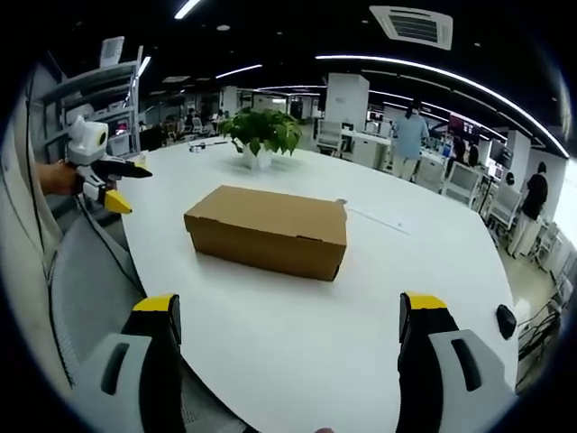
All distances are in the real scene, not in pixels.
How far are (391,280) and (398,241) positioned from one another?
156 mm

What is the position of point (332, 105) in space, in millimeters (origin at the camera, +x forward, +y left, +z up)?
(4967, -1287, 3258)

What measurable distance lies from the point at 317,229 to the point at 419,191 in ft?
2.632

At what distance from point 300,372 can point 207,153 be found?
1257mm

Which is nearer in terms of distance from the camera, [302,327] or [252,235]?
[302,327]

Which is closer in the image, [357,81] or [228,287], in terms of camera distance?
[228,287]

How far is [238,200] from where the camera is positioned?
38.2 centimetres

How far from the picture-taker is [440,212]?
2.043 ft

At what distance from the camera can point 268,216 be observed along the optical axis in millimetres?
337

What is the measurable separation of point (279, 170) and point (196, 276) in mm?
648

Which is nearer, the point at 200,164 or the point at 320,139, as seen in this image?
the point at 200,164

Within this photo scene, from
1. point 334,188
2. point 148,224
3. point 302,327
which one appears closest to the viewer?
point 302,327

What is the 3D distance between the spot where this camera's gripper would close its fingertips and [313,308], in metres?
0.185

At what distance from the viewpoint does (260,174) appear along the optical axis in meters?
0.802

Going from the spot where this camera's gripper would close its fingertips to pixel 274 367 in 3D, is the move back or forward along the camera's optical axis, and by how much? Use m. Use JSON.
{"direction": "forward", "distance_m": 0.063}

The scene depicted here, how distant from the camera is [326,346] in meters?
0.221

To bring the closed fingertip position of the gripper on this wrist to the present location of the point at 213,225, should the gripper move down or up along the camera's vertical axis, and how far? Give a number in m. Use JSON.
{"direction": "up", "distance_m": 0.033}

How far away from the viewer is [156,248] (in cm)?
36.1

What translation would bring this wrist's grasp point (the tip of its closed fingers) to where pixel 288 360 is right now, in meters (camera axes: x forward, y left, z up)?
(0.074, 0.012, -0.145)

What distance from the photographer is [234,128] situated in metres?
0.745

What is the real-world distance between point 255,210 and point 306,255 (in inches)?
4.98

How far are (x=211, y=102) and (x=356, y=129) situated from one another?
4951mm

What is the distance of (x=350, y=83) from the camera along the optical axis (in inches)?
175.42

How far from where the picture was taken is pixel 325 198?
2.080ft

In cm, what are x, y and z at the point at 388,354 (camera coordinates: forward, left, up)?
(19.8, -14.9, -21.4)

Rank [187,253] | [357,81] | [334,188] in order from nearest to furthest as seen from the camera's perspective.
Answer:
1. [187,253]
2. [334,188]
3. [357,81]

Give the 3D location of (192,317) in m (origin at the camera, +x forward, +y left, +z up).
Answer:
(0.240, 0.154, -0.166)
